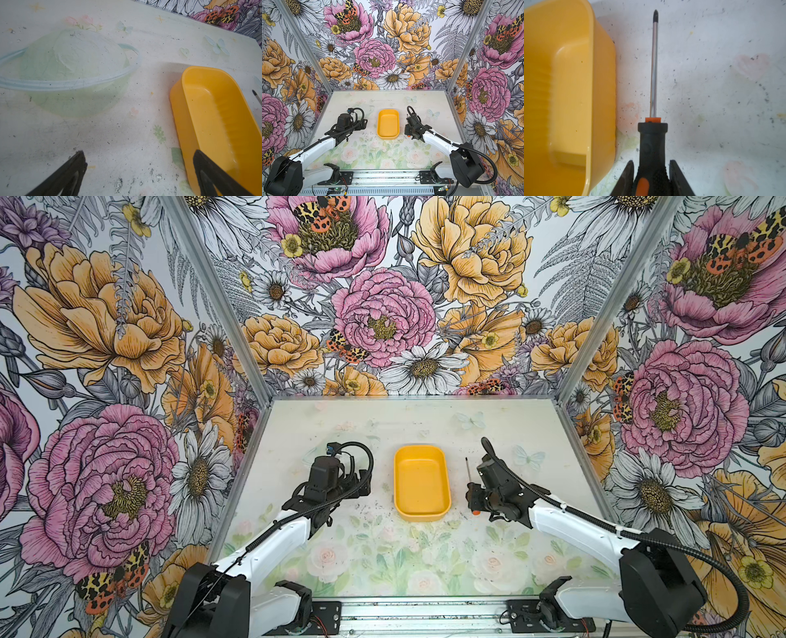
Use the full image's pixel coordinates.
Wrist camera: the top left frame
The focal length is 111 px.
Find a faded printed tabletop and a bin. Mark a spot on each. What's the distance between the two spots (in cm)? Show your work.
Faded printed tabletop: at (72, 67), depth ~ 22.2 cm
Bin: at (216, 118), depth ~ 28.6 cm
Gap across the image ~ 35.2 cm
Depth gap = 28.6 - 22.2 = 6.4 cm
Total distance = sqrt(gap across the image**2 + depth gap**2) = sqrt(35.2**2 + 6.4**2) = 35.8 cm
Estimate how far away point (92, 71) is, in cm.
23.3
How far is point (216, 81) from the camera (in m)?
0.284
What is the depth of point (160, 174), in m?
0.197
